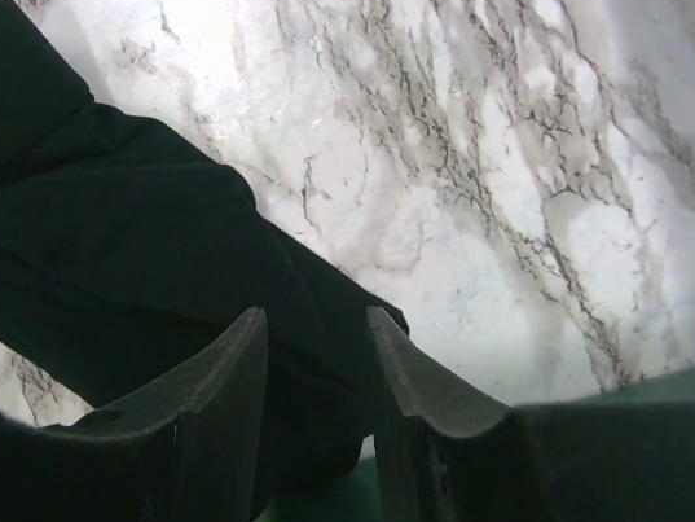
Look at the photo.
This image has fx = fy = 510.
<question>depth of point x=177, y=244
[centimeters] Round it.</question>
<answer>approximately 18 cm</answer>
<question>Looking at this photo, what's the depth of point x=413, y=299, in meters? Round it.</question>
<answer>approximately 0.24 m</answer>
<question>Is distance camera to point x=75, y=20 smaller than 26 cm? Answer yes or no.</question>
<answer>yes</answer>
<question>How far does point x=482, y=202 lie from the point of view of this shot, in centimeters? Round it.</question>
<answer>approximately 25 cm</answer>
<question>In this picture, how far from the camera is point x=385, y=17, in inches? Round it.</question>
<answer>approximately 9 in</answer>
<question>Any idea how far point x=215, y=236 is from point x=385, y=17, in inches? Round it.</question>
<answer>approximately 5 in</answer>
